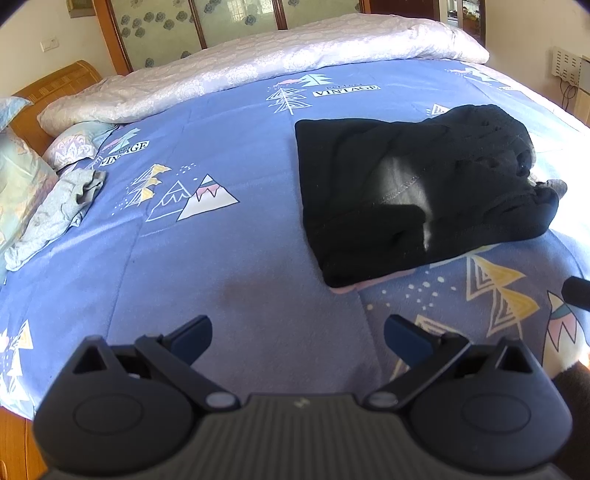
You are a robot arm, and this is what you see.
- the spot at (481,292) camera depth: 18.6 cm
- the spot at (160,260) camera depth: 28.7 cm
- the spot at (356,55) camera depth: 73.1 cm
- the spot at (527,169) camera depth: 21.1 cm
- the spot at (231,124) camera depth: 52.5 cm
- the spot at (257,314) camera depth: 21.8 cm
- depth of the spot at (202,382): 6.5 cm
